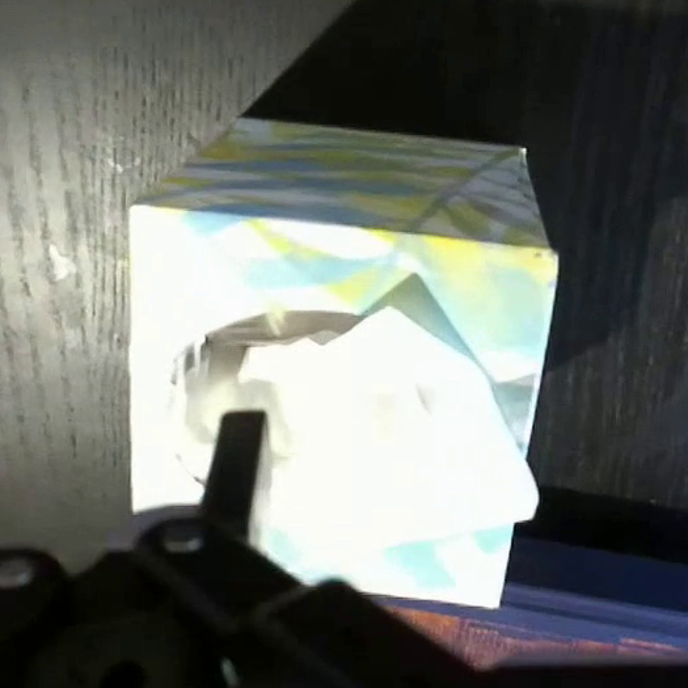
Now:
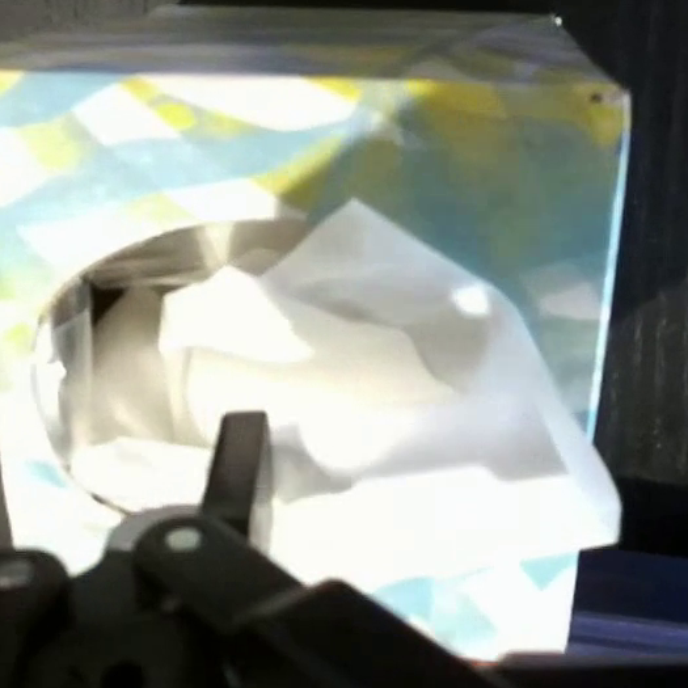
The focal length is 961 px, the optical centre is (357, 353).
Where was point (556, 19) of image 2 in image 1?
[522, 150]
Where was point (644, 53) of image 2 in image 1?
[584, 179]
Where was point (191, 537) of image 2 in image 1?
on the gripper
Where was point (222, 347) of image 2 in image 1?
[292, 386]
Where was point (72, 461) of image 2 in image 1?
[180, 454]
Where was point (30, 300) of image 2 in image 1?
[164, 346]
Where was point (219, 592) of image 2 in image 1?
on the gripper
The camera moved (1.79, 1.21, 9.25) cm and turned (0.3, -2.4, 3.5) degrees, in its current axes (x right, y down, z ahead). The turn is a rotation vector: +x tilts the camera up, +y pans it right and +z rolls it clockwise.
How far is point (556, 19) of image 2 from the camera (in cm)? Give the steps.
Same point in image 1: (522, 150)
Lens distortion: small
Without the rotation = (522, 150) rotated by (-0.3, 2.4, -3.5) degrees = (551, 143)
Disparity in y = 143 - 19 = 124 px
Pixels from centre = 143 - 353 = -210 px
Depth = (focal length * move down - pixels from centre * move ahead) / disparity = (961 * 1.21 - (-210) * 9.25) / 124 = (1162.81 - (-1942.5)) / 124 = 3105.31 / 124 = 25.0 cm
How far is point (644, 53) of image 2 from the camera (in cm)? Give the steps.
Same point in image 1: (584, 179)
Lens distortion: small
Without the rotation = (584, 179) rotated by (-0.3, 2.4, -3.5) degrees = (616, 167)
Disparity in y = 167 - 53 = 114 px
Pixels from centre = 167 - 353 = -186 px
Depth = (focal length * move down - pixels from centre * move ahead) / disparity = (961 * 1.21 - (-186) * 9.25) / 114 = (1162.81 - (-1720.5)) / 114 = 2883.31 / 114 = 25.3 cm
